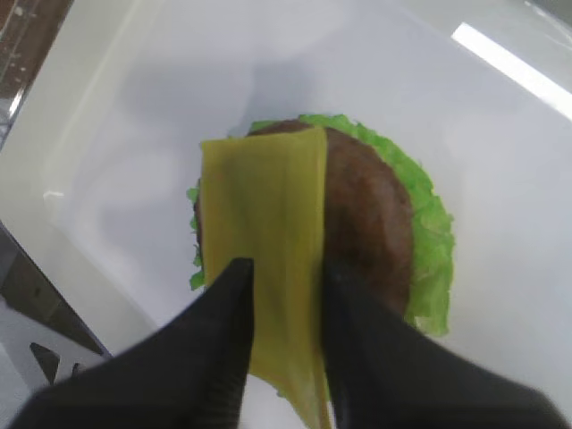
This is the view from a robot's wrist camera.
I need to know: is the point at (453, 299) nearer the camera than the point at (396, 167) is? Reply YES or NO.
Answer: NO
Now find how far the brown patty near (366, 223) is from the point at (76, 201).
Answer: 188 mm
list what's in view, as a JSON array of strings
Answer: ["yellow cheese slice", "brown patty", "green lettuce", "white surface", "black gripper fingers"]
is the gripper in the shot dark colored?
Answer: Yes, the gripper fingers at the bottom are black.
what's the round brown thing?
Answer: It's a burger patty, probably a toy one.
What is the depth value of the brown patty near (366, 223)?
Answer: 151 mm
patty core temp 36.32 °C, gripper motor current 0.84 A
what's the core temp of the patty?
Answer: 36.32 °C
